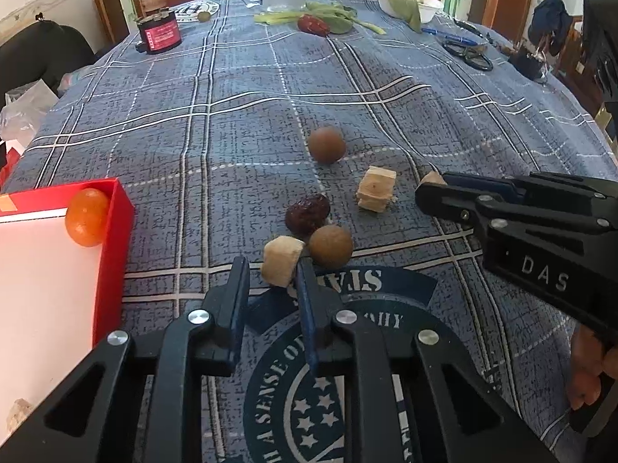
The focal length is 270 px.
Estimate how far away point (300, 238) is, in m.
0.143
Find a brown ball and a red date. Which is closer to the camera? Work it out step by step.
Brown ball: pixel (330, 245), depth ≈ 12.2 cm
Red date: pixel (308, 24), depth ≈ 31.1 cm
Compare the depths: 12.2 < 31.1
Closer: brown ball
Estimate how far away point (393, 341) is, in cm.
6.7
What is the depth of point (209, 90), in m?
0.241
